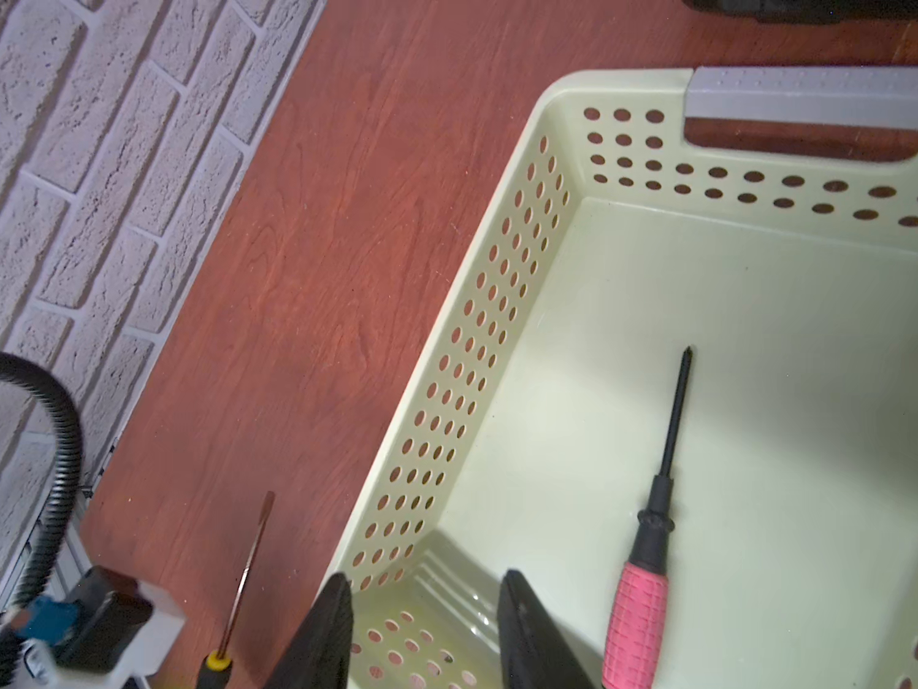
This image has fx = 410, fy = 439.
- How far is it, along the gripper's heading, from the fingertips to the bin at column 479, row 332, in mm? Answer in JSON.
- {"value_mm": 151}
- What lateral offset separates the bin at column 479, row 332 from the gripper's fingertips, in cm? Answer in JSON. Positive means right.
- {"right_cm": 2.5}
